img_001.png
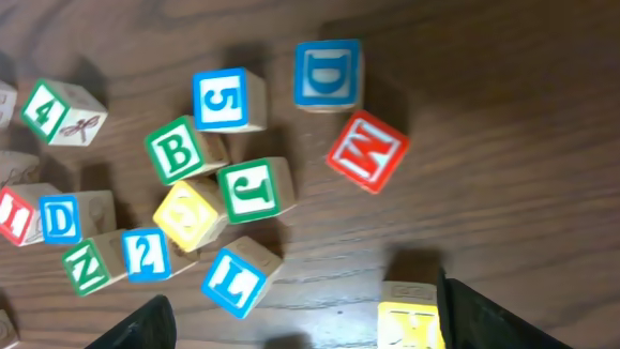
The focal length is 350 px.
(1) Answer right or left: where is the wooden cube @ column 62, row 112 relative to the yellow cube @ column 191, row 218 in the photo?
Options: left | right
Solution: left
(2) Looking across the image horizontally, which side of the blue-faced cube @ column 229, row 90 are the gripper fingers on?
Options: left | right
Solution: right
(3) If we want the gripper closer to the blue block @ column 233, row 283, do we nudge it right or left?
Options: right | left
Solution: left
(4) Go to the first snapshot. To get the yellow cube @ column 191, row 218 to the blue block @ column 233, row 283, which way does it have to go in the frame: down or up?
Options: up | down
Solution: down
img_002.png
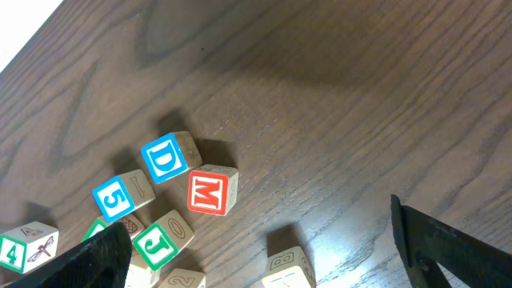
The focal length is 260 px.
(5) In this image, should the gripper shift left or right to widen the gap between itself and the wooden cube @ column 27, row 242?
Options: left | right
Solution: right
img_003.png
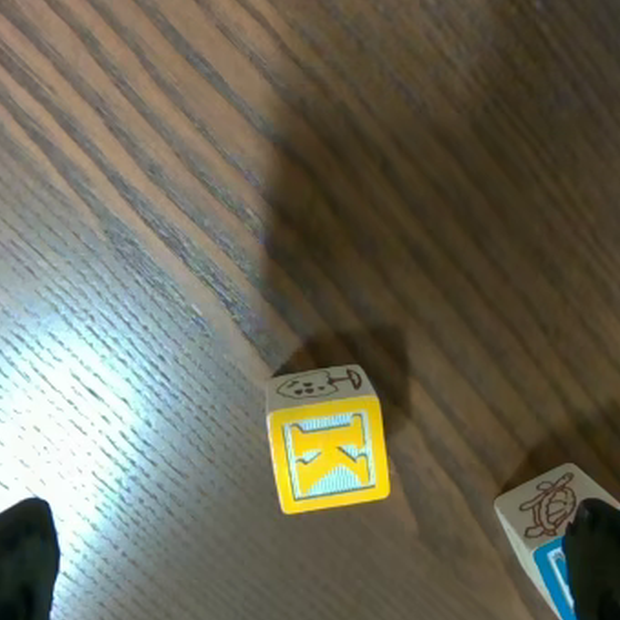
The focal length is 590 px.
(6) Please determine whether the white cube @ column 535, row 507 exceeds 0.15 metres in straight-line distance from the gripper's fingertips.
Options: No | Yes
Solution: No
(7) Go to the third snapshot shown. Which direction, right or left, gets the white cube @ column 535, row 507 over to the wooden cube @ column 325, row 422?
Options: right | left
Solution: left
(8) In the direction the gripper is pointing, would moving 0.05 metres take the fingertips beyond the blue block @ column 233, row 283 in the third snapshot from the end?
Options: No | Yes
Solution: No
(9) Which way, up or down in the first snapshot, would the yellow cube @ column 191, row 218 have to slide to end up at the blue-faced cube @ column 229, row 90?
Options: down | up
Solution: up
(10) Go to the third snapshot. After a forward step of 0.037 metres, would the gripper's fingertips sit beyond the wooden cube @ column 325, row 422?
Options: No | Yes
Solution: No
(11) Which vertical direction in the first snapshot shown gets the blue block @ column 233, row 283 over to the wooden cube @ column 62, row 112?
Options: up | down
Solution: up
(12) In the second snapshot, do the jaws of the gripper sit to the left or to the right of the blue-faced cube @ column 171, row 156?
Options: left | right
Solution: right
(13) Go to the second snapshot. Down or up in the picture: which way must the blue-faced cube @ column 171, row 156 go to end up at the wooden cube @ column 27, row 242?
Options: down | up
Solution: down
